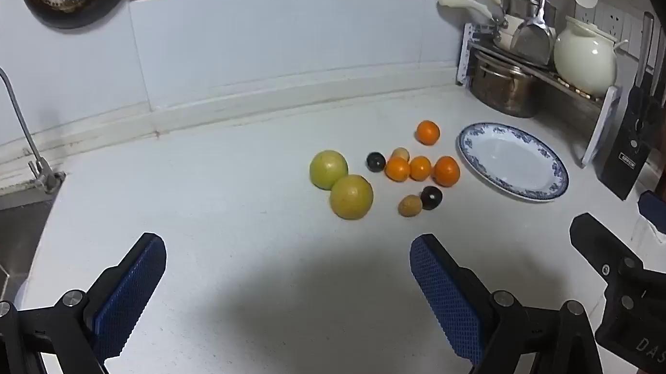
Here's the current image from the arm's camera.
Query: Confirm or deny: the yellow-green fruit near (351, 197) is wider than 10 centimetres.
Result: No.
